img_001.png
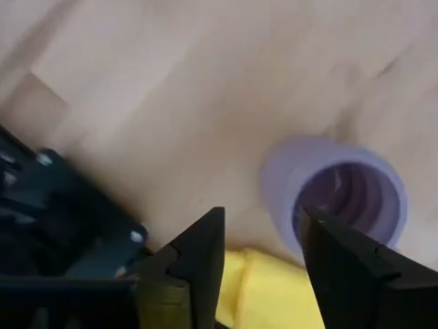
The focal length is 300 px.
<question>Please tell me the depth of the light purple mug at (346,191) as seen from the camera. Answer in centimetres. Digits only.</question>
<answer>27.2</answer>
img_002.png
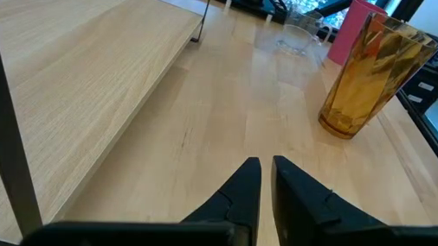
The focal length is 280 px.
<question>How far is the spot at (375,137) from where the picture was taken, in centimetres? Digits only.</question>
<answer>42.6</answer>
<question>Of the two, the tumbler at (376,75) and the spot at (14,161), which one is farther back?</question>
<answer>tumbler at (376,75)</answer>
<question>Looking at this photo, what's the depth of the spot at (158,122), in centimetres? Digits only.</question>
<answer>31.9</answer>
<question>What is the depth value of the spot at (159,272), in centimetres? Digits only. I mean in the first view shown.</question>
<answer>6.2</answer>
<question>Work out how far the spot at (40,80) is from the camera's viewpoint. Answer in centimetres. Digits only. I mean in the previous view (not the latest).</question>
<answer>27.7</answer>
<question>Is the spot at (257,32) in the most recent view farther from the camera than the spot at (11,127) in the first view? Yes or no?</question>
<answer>Yes</answer>
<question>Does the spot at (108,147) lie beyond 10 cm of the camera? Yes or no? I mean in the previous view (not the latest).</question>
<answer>Yes</answer>
